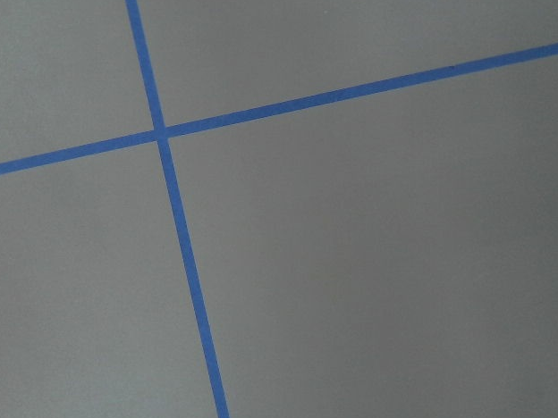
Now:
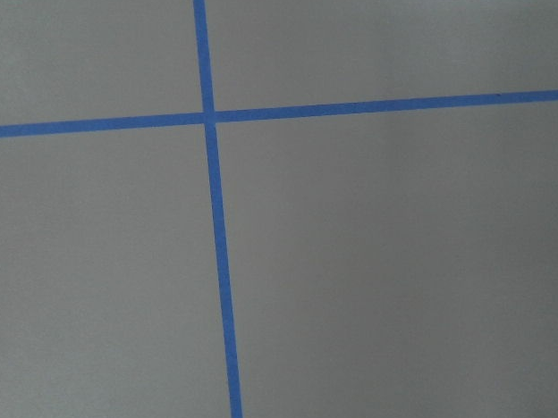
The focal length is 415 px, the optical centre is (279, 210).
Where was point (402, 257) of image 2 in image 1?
[371, 247]
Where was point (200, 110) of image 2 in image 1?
[151, 128]
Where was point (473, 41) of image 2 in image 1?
[418, 17]
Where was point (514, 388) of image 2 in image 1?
[506, 367]
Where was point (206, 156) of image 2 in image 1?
[162, 172]
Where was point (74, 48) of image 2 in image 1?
[27, 87]
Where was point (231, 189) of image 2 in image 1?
[190, 200]
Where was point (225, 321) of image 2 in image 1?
[202, 329]
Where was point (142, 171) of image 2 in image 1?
[104, 193]
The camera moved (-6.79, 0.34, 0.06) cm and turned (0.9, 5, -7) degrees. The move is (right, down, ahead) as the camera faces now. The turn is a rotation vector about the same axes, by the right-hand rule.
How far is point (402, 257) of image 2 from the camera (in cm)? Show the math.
Match in image 1: (371, 247)
Lens distortion: small
Corrected for the turn = (371, 247) rotated by (-0.9, -5, 7) degrees = (328, 262)
Disparity in x = 328 - 402 = -74 px
Pixels from centre = 328 - 279 = 49 px
Depth = (focal length × move right - pixels from centre × move ahead) / disparity = (415 × (-6.79) - 49 × 0.06) / (-74) = (-2817.85 - 2.94) / (-74) = -2820.79 / (-74) = 38.1 cm
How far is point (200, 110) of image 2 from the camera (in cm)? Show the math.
Match in image 1: (151, 128)
Lens distortion: small
Corrected for the turn = (151, 128) rotated by (-0.9, -5, 7) degrees = (122, 115)
Disparity in x = 122 - 200 = -78 px
Pixels from centre = 122 - 279 = -157 px
Depth = (focal length × move right - pixels from centre × move ahead) / disparity = (415 × (-6.79) - (-157) × 0.06) / (-78) = (-2817.85 - (-9.42)) / (-78) = -2808.43 / (-78) = 36.0 cm
